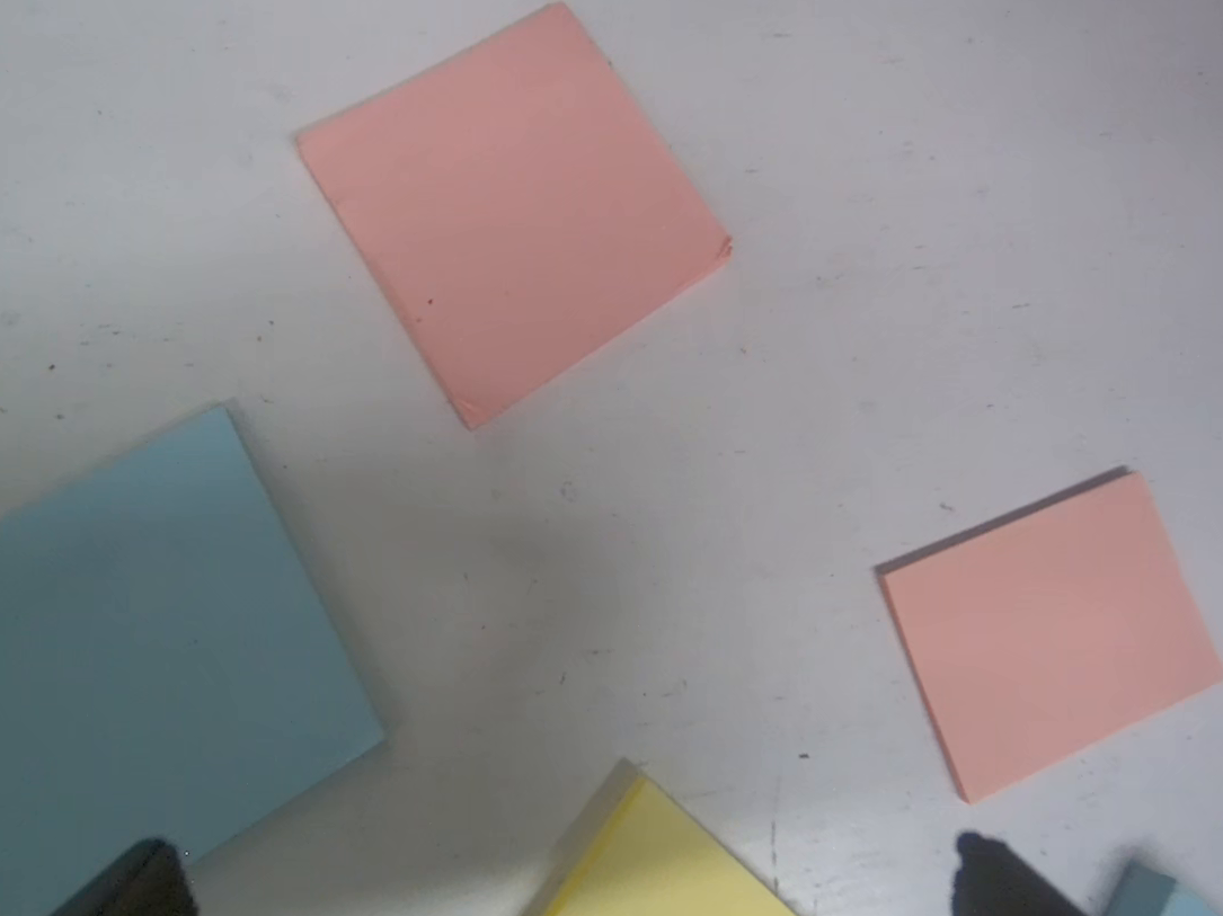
Measured point to point, the pink sticky note at column 526, row 218 and the blue note at column 129, row 687 are 13.0 centimeters apart.
A gripper closing on the pink sticky note at column 526, row 218 needs an opening of about 7.9 centimeters.
The blue note at column 129, row 687 appears at a camera distance of 15.5 centimeters.
